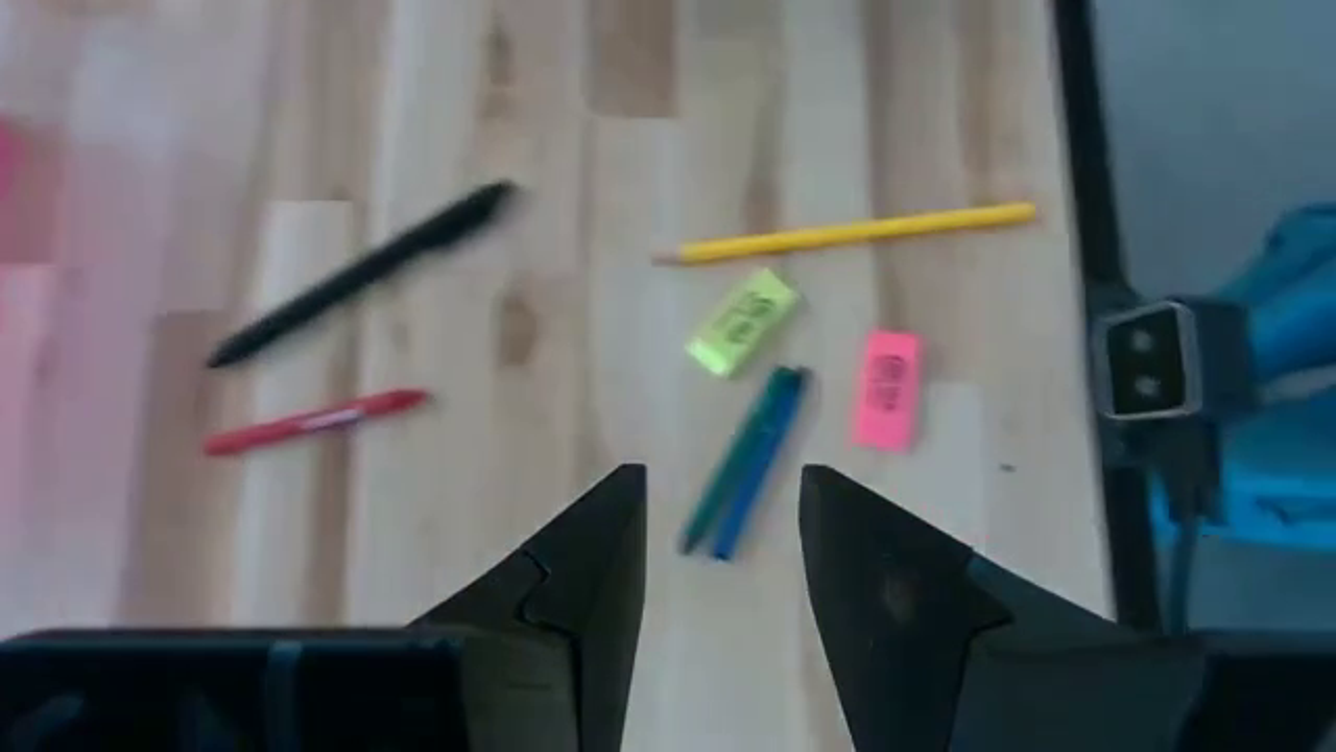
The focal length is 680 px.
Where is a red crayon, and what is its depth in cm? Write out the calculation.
Position in the image: (397, 400)
Edge pixels: (204, 449), (427, 393)
Size in the image = √((427 − 204)² + (449 − 393)²) = 230 px
Physical size ≈ 9.1 cm
Distance from the camera = focal length × physical size / size in the image = 680 × 9.1 / 230 = 26.9 cm
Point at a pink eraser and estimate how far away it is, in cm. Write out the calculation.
Position in the image: (888, 377)
Edge pixels: (882, 447), (894, 333)
Size in the image = √((894 − 882)² + (447 − 333)²) = 115 px
Physical size ≈ 4.9 cm
Distance from the camera = focal length × physical size / size in the image = 680 × 4.9 / 115 = 29.0 cm
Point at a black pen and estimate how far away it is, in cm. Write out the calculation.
Position in the image: (470, 212)
Edge pixels: (208, 366), (515, 188)
Size in the image = √((515 − 208)² + (366 − 188)²) = 355 px
Physical size ≈ 14.6 cm
Distance from the camera = focal length × physical size / size in the image = 680 × 14.6 / 355 = 28.0 cm
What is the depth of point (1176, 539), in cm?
27.2
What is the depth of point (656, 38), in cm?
30.8
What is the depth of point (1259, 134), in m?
0.313
